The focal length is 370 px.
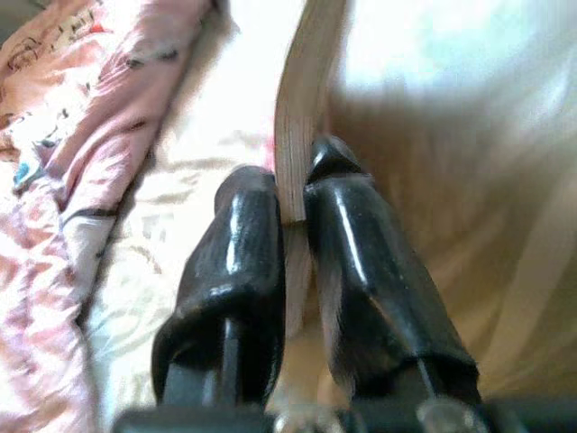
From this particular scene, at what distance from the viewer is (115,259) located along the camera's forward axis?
35.8cm

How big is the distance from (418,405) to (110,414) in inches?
11.06

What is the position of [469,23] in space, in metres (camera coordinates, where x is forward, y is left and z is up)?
(0.247, -0.128, 0.132)

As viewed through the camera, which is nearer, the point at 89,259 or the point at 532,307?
the point at 532,307

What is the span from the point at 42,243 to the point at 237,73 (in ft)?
0.886

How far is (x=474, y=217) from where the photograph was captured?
19.0cm

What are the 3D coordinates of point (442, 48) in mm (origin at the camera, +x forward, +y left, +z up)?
(250, -110, 116)

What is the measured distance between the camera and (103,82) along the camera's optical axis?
410 mm

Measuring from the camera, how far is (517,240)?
178mm

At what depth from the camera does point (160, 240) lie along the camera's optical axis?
0.336m

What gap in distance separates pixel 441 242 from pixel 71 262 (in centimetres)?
33.1

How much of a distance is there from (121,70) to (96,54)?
36.5cm

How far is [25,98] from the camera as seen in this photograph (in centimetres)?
83.3

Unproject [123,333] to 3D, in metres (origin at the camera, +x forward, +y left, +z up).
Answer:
(0.299, 0.134, -0.100)

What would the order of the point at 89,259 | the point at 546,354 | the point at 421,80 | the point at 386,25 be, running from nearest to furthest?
1. the point at 546,354
2. the point at 421,80
3. the point at 386,25
4. the point at 89,259

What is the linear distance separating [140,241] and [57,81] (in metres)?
0.618

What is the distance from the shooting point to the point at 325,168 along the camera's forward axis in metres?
0.076

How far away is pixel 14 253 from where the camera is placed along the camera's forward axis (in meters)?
0.373

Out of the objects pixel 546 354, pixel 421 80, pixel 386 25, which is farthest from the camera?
pixel 386 25

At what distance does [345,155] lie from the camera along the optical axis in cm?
7.7

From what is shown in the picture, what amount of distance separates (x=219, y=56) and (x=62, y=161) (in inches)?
8.77

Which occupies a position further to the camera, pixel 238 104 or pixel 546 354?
pixel 238 104

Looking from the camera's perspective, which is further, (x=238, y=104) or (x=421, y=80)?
(x=238, y=104)
